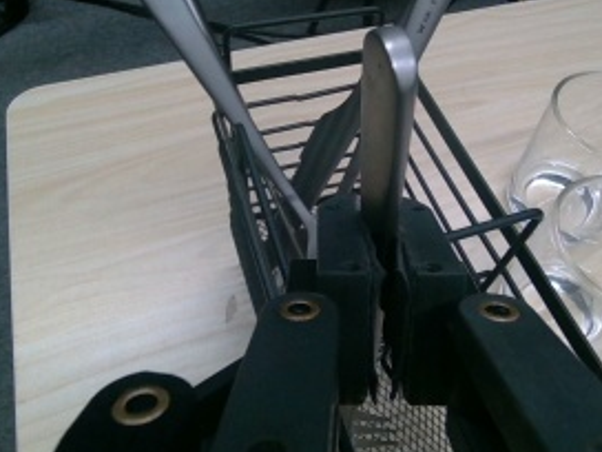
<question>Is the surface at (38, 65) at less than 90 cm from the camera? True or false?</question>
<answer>False</answer>
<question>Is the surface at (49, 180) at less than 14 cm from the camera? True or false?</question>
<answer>False</answer>
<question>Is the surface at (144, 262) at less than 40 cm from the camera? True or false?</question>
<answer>True</answer>
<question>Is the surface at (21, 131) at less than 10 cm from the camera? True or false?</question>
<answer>False</answer>
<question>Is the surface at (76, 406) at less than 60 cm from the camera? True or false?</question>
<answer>True</answer>
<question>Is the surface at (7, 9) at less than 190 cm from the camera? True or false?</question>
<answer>True</answer>
